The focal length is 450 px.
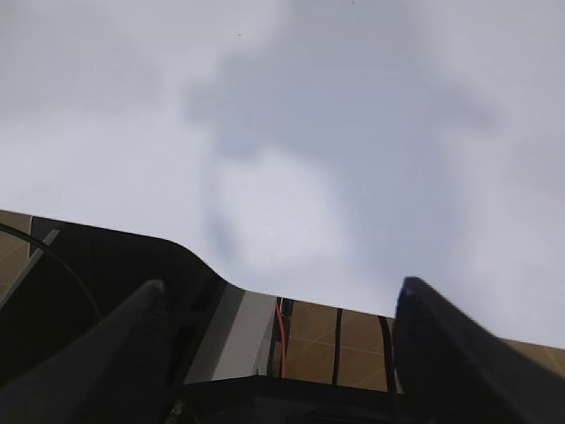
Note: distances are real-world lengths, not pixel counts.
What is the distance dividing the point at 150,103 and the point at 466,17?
19.3 centimetres

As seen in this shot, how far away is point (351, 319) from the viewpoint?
1.181 metres

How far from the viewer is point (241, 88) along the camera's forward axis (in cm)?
27.2

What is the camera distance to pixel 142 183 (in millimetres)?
286

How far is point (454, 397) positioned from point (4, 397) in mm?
77

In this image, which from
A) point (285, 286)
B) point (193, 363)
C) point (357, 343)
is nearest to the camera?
point (285, 286)

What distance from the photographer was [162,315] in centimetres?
11.2

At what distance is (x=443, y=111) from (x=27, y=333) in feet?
1.865

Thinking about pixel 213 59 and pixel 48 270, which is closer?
pixel 213 59

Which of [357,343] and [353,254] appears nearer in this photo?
[353,254]

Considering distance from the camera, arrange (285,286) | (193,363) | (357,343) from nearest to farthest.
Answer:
(285,286)
(193,363)
(357,343)

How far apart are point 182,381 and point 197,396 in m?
0.342

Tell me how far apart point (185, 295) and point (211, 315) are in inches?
3.67

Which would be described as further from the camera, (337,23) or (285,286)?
(285,286)

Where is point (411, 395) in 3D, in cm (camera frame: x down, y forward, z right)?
(4.3, 10.9, 3.1)

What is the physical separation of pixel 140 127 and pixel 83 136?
3.7 cm

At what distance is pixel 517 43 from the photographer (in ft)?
0.850

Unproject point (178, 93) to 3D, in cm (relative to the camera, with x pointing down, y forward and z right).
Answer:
(-7.3, 27.5, -6.3)

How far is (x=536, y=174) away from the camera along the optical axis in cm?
27.3

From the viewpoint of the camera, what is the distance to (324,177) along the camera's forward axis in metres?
0.280

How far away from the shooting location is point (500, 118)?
0.268m

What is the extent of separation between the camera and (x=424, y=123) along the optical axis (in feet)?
0.888

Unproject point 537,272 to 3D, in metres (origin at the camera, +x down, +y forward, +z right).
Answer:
(0.038, 0.285, 0.159)
